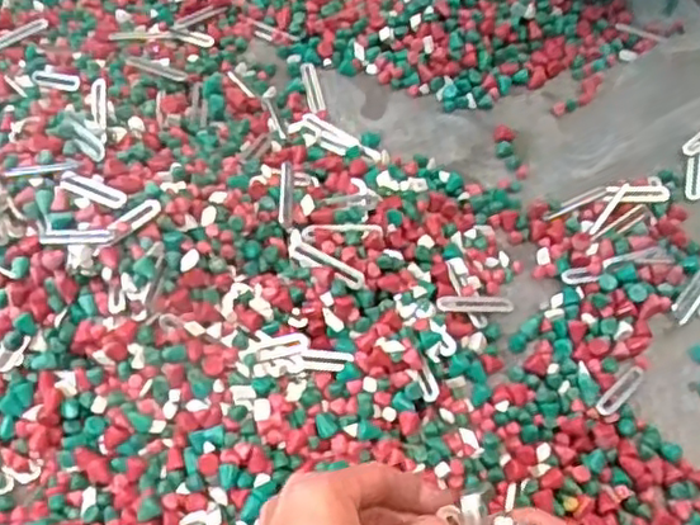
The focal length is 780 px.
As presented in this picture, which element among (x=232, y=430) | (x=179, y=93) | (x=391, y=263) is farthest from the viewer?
(x=179, y=93)

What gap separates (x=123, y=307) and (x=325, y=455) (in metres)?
0.170

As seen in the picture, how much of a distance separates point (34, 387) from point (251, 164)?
0.737 ft

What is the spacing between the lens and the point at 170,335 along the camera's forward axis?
1.749 feet

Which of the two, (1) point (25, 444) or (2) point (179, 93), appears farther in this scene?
(2) point (179, 93)

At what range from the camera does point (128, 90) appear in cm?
64.0

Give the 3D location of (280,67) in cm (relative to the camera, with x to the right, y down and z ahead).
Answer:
(-6.3, -17.6, 70.7)

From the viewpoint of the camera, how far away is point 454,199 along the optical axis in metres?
0.625

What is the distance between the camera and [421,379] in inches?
21.49

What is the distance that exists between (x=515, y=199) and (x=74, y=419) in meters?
0.377

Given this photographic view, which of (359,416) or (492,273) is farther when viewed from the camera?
(492,273)

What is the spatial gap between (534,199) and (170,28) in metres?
0.363

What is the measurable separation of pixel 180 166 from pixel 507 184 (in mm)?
268

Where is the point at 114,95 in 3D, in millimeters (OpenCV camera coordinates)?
(-191, -136, 632)

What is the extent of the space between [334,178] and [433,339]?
0.151m

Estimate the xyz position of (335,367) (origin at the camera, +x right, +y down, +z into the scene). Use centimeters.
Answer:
(-1.0, 7.3, 54.7)

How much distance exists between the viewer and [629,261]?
1.991 ft

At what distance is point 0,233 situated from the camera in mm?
545

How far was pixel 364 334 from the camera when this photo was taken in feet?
1.836

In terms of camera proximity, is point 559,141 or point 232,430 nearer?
point 232,430

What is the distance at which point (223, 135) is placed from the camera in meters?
0.636

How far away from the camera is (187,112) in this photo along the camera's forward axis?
25.21 inches

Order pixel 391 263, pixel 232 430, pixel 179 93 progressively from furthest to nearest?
pixel 179 93 > pixel 391 263 > pixel 232 430
